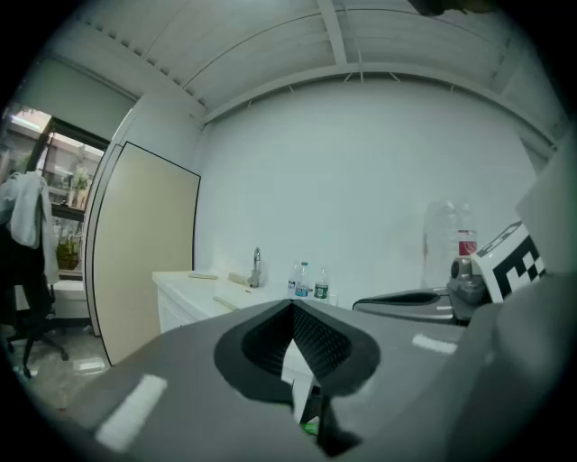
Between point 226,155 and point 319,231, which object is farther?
point 226,155

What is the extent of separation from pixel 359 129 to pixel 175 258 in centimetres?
186.3

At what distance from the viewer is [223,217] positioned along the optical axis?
1110mm

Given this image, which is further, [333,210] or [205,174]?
[205,174]

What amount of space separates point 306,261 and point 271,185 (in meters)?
0.588

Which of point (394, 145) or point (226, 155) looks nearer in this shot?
point (394, 145)

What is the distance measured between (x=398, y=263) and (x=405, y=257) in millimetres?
49

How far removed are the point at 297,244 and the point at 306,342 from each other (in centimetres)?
75.2

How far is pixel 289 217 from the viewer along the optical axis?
0.874m

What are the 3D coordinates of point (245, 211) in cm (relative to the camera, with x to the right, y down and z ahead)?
(-34.2, -15.3, 102.0)

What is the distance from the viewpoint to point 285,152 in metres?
0.959

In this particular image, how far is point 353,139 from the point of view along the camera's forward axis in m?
0.772

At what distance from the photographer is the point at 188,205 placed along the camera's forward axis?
4.061ft

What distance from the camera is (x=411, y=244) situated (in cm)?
59.0

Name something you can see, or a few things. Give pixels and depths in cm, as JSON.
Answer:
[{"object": "cabinet", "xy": [184, 303], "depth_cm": 45.4}]

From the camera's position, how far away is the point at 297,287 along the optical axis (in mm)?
636

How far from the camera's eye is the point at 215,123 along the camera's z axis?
1.497 metres

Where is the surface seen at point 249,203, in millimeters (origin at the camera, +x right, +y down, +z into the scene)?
(-313, -216, 1018)
